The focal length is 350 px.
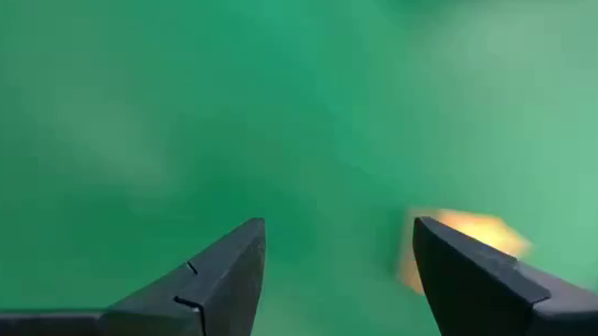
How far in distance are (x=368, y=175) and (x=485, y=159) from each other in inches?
2.99

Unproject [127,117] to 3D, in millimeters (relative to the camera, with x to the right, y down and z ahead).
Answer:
(-78, -23, 165)

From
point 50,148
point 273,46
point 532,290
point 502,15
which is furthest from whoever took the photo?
point 502,15

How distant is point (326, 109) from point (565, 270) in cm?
18.4

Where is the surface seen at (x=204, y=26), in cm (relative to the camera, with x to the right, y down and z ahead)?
(-4.6, -6.9, 17.4)

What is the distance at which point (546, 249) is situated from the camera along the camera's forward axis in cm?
21.1

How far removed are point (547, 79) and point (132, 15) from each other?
243 mm

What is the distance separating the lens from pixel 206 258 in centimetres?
7.7

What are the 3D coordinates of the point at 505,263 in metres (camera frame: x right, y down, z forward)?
(0.043, 0.020, 0.071)

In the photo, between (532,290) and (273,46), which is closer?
(532,290)

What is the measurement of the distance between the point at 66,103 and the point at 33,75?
18 mm

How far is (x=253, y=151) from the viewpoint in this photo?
6.94 inches

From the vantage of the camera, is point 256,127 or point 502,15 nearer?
point 256,127

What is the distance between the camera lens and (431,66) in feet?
0.659

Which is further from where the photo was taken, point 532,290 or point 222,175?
point 222,175

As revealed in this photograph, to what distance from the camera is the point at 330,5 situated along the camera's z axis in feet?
0.621

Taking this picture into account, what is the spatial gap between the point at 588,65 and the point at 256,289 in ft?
0.870

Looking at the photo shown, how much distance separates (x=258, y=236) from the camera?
95mm

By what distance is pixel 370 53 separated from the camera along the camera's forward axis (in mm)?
193

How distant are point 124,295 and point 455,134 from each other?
0.626 ft

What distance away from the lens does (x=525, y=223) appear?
20.8 centimetres

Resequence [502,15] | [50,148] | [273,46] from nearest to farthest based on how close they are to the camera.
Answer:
[50,148]
[273,46]
[502,15]

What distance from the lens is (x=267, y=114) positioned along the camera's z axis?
179 mm
